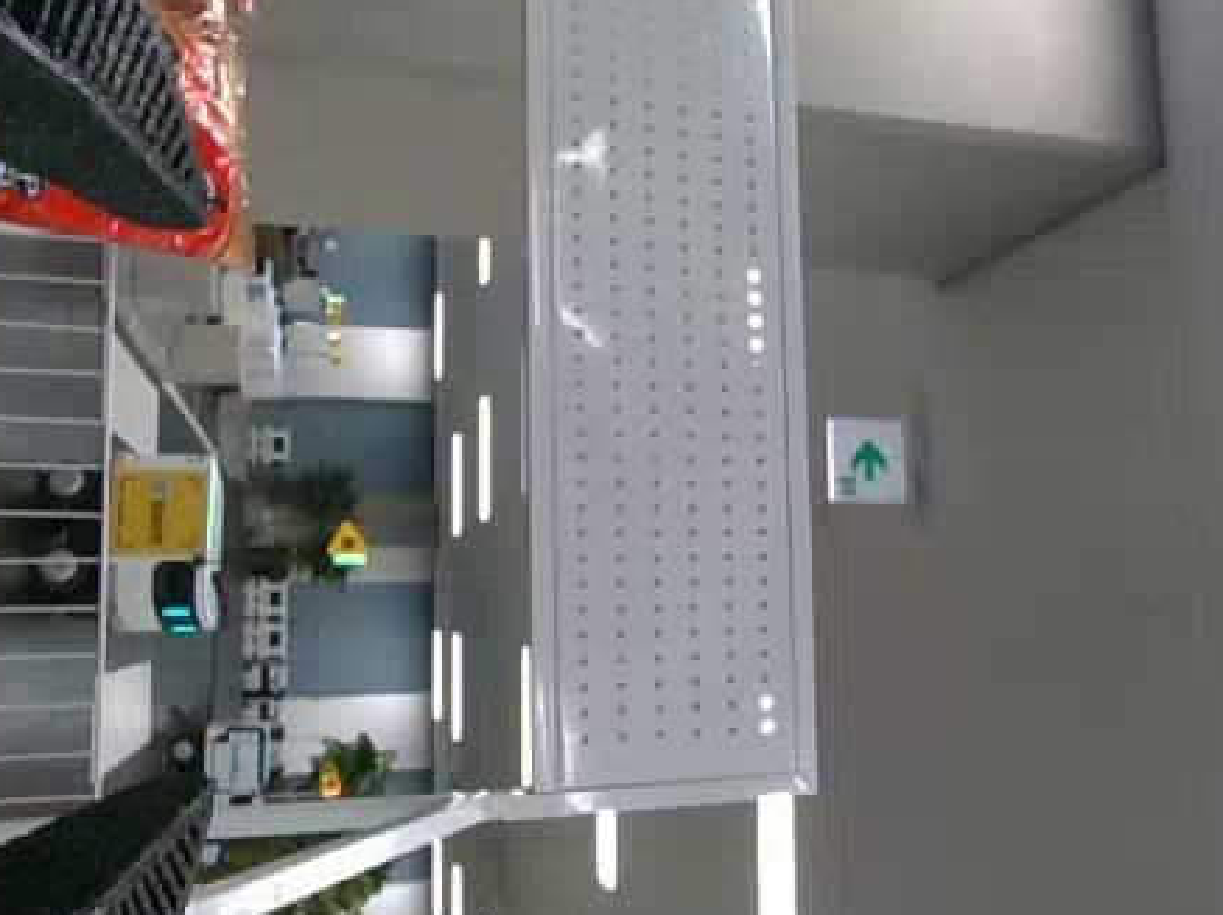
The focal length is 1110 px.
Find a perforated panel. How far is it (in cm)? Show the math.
Position in the image: (675, 337)
Opposite edges: (530, 315), (801, 310)
Size in pixels = √((801 − 530)² + (315 − 310)²) = 271 px
Actual size ≈ 18.9 cm
Distance = focal length × actual size ÷ size in pixels = 1110 × 18.9 ÷ 271 = 77.4 cm
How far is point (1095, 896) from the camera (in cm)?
220.2
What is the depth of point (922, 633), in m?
2.87
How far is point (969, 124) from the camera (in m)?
1.97
